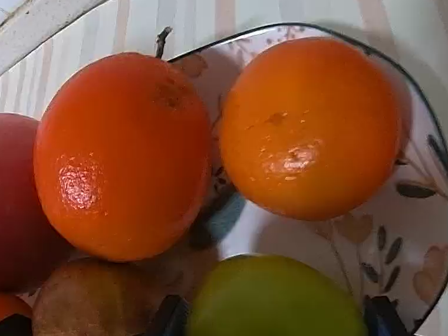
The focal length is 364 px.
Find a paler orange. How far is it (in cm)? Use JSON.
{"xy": [309, 127], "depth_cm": 10.0}
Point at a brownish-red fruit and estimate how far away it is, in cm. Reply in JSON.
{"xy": [89, 316], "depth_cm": 11.4}
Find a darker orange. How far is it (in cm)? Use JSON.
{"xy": [121, 156], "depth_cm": 11.2}
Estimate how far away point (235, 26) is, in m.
0.185
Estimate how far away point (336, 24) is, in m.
0.164
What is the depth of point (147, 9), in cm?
21.5
